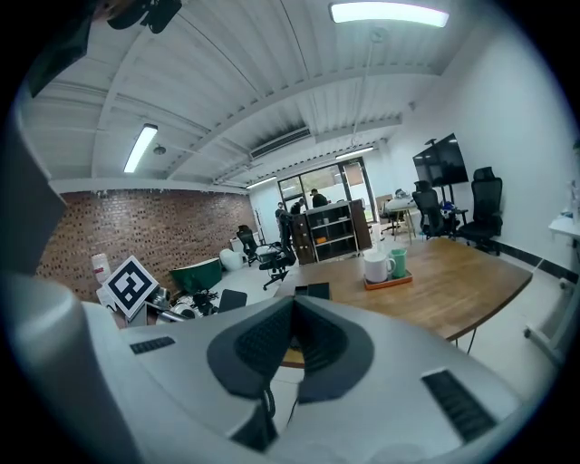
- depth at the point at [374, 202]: 378.5cm.
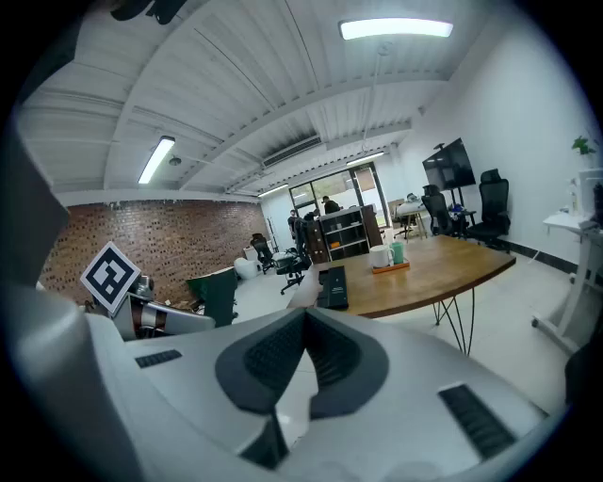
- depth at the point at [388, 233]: 354.9cm.
